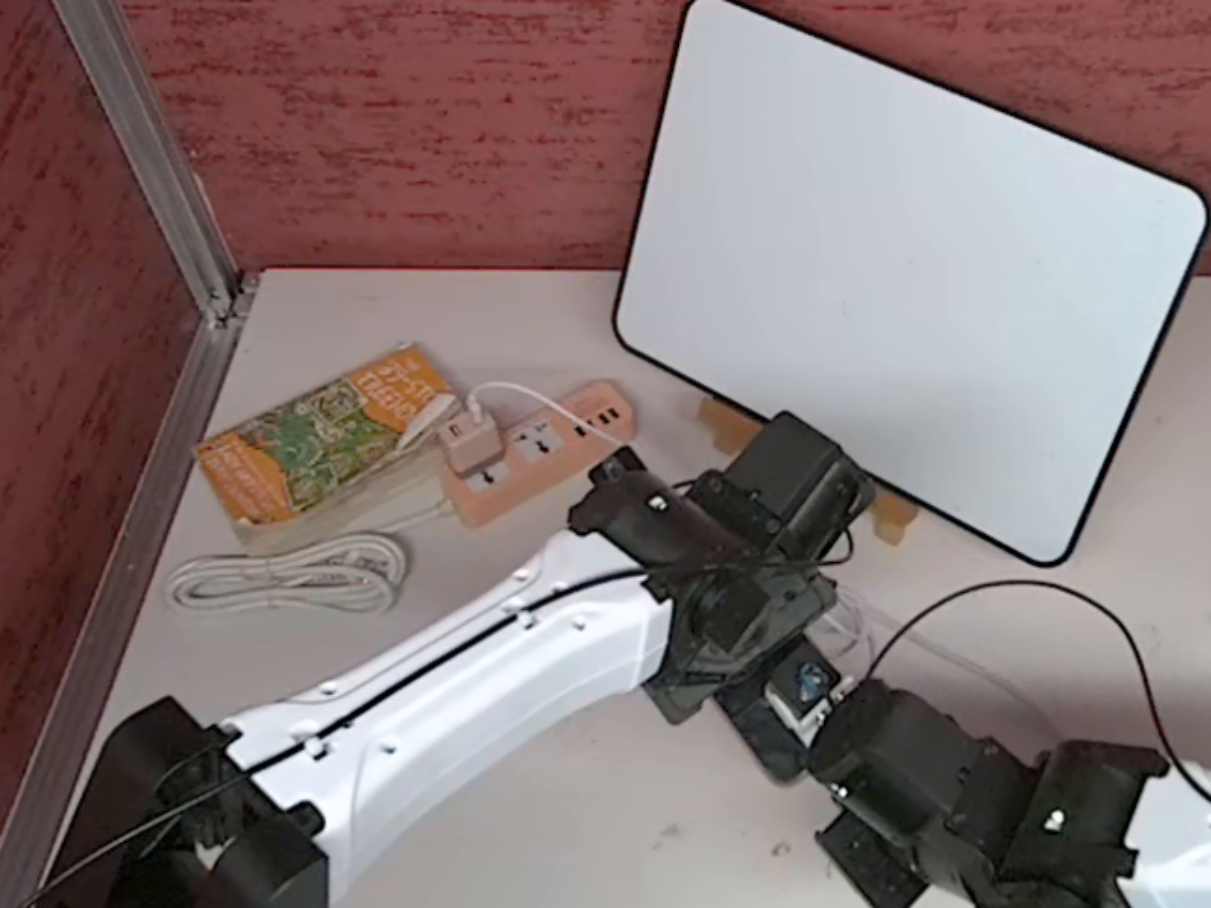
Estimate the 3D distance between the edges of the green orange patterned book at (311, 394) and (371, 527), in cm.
13.4
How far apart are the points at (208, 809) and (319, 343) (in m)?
0.749
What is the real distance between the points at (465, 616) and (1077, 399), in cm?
50.7
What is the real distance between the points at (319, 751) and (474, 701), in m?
0.060
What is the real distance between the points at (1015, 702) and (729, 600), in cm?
43.9
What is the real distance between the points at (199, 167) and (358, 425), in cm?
28.9
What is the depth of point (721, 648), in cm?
62.1
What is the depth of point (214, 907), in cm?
43.5
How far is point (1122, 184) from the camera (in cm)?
87.7
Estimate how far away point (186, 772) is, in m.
0.455
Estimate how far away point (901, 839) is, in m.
0.643
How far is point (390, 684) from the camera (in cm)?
49.8
